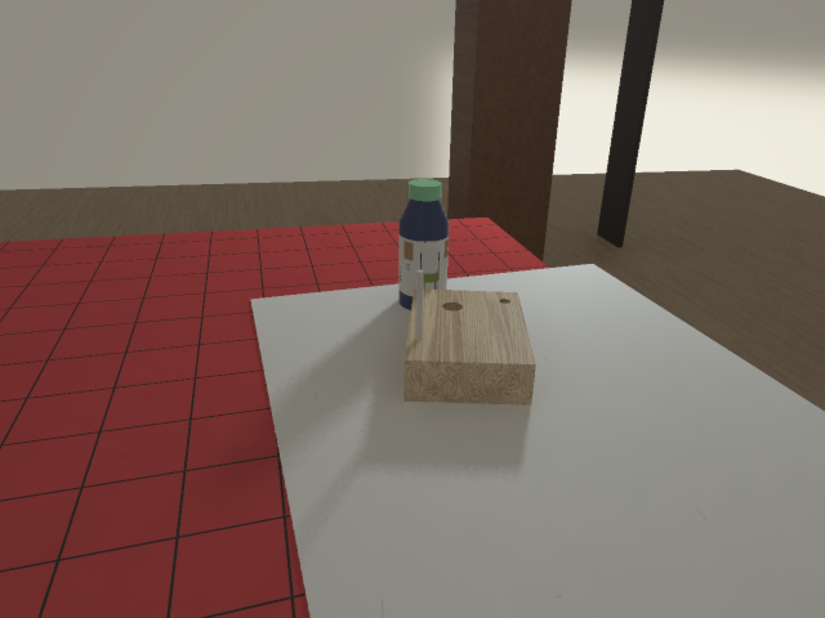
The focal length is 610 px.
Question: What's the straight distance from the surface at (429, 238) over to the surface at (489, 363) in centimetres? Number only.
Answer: 16.6

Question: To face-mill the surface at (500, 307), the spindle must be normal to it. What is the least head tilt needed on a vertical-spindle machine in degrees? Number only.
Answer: 4

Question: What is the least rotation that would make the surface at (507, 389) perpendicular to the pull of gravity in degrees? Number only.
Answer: 90

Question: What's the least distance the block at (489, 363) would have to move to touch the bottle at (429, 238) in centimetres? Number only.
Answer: 2.3

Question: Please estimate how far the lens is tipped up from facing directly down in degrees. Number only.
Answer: 65

